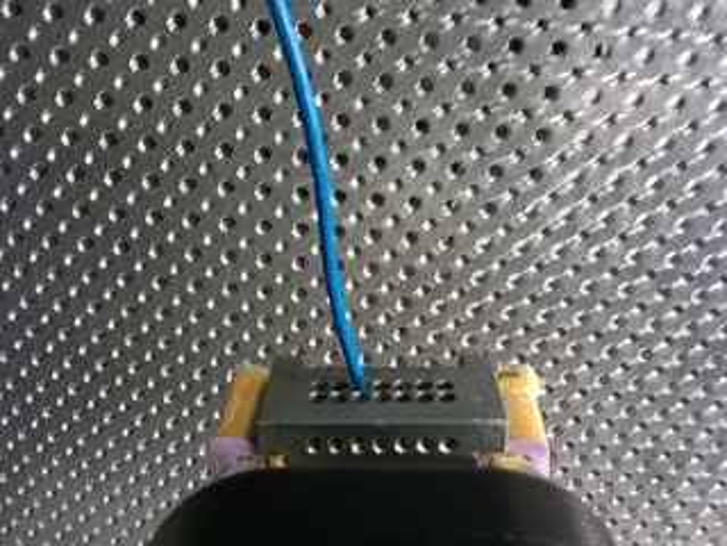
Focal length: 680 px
**Question:** What's the camera's distance to the spot at pixel <591, 114>? (in m) Round it.
**Answer:** 0.32 m

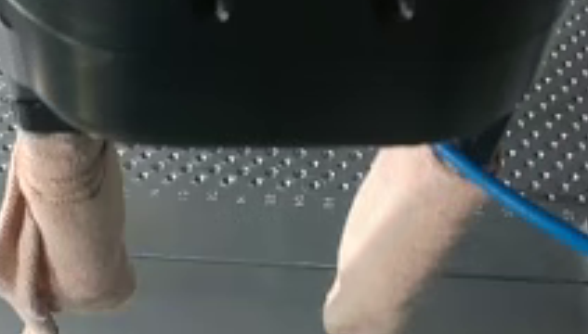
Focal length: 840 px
**Question:** What's the camera's distance to the spot at pixel <285, 304>? (in m) Round it.
**Answer:** 0.51 m

